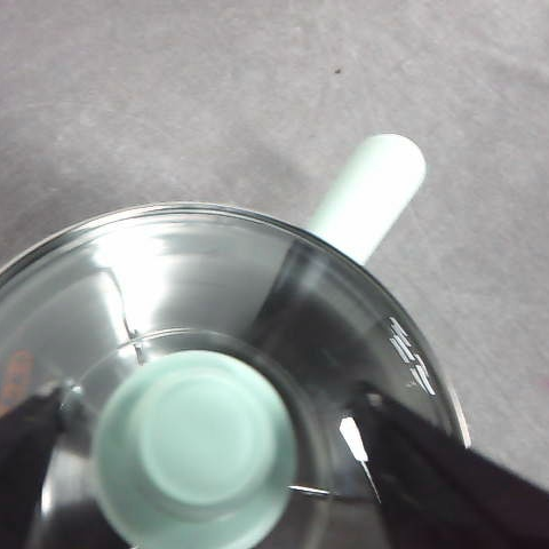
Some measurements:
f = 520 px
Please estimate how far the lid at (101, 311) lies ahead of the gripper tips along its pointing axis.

About 4.1 centimetres

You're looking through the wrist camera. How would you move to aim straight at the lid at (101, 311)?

Left 3.4 centimetres, then up 0.4 centimetres

